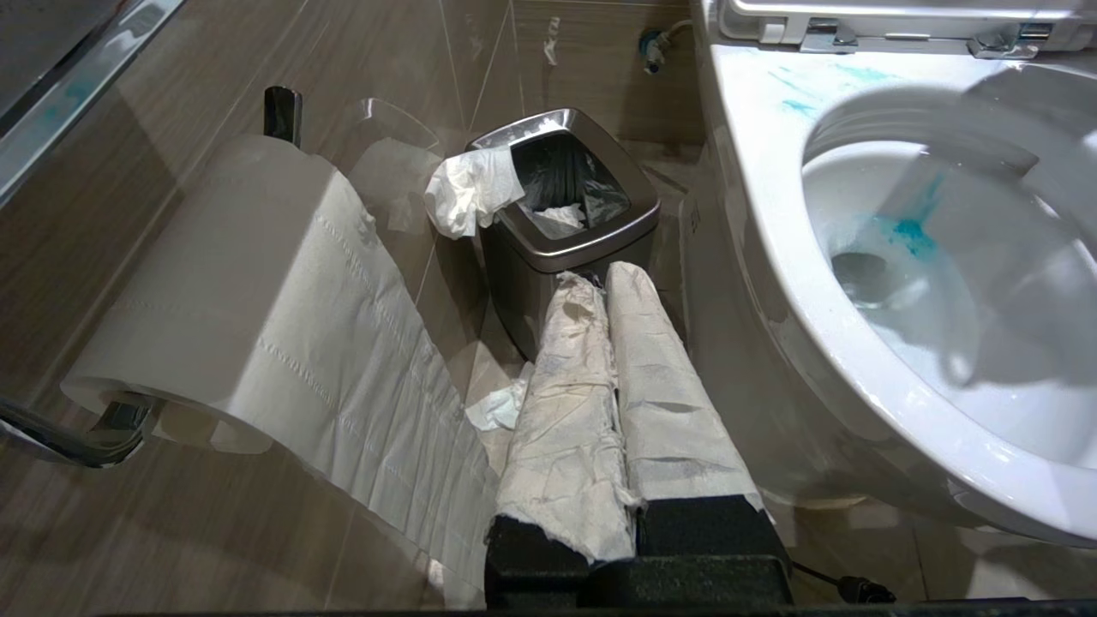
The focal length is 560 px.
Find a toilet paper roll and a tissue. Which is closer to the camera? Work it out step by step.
Toilet paper roll: pixel (260, 328), depth ≈ 17.6 cm
Tissue: pixel (474, 187), depth ≈ 62.8 cm
Depths: 17.6 < 62.8
Closer to the camera: toilet paper roll
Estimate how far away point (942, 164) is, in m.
0.583
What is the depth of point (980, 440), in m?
0.347
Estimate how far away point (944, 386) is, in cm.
52.1
